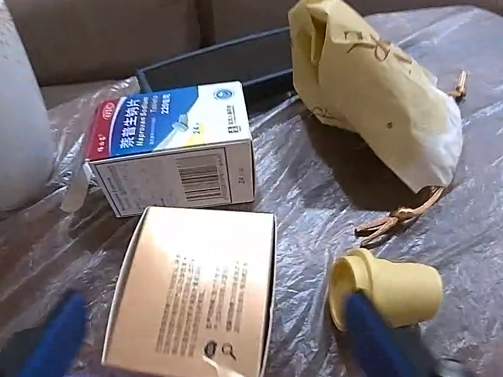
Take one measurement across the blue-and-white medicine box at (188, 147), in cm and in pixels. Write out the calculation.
Actual size ≈ 7.6 cm
Edge pixels: (85, 159), (251, 141)
Size in pixels = √((251 - 85)² + (159 - 141)²) = 167 px
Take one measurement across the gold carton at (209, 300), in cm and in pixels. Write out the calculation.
Actual size ≈ 4.7 cm
Edge pixels: (117, 283), (271, 312)
Size in pixels = √((271 - 117)² + (312 - 283)²) = 157 px
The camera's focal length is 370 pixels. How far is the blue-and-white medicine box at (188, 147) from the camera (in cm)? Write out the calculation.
Distance from the camera = focal length × actual size / size in pixels = 370 × 7.6 / 167 = 16.8 cm
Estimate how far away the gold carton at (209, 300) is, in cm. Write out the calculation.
Distance from the camera = focal length × actual size / size in pixels = 370 × 4.7 / 157 = 11.1 cm
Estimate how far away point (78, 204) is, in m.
0.205
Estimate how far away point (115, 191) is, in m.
0.179
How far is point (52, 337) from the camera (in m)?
0.087
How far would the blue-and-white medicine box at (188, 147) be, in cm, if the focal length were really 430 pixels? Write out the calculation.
Distance from the camera = focal length × actual size / size in pixels = 430 × 7.6 / 167 = 19.6 cm
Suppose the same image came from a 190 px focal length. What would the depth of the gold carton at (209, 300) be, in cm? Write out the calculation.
Distance from the camera = focal length × actual size / size in pixels = 190 × 4.7 / 157 = 5.7 cm
